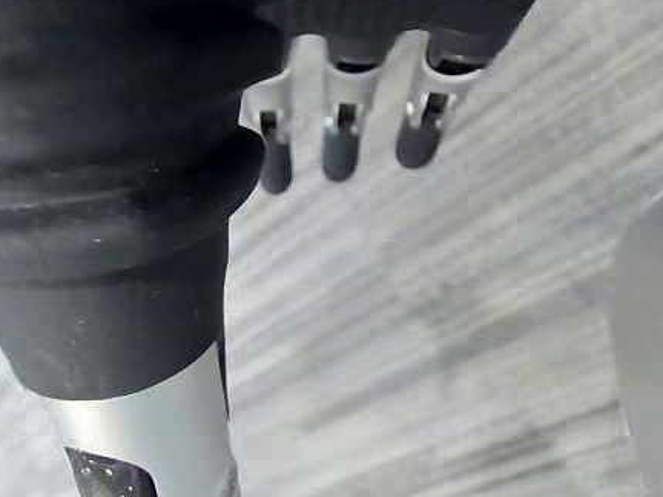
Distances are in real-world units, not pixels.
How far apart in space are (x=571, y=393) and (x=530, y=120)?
301mm

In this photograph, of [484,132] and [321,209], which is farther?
[321,209]

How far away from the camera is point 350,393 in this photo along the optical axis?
0.626 m

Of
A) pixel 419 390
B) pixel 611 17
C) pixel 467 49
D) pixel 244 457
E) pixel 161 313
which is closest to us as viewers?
pixel 161 313

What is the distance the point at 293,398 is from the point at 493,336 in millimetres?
288

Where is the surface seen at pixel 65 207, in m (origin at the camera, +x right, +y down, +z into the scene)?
(-0.030, -0.005, 0.050)

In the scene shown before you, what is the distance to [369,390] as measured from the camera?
0.615 meters

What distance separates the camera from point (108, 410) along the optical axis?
0.063m

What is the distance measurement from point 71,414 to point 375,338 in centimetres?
56.2

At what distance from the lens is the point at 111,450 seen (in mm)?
64

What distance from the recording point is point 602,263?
0.499 m

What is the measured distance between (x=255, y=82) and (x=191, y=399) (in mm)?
47

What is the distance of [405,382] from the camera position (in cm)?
59.4

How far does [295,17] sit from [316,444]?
0.651m

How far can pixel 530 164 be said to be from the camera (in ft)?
1.722

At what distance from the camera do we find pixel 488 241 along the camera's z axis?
0.546 metres

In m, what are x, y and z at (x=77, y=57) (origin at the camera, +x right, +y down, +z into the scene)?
(-0.024, -0.018, 0.042)

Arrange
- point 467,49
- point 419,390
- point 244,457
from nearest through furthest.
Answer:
point 467,49, point 419,390, point 244,457

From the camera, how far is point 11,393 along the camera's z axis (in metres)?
0.952

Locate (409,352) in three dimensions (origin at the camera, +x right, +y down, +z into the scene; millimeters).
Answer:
(97, 129, 591)

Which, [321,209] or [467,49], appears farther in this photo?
[321,209]
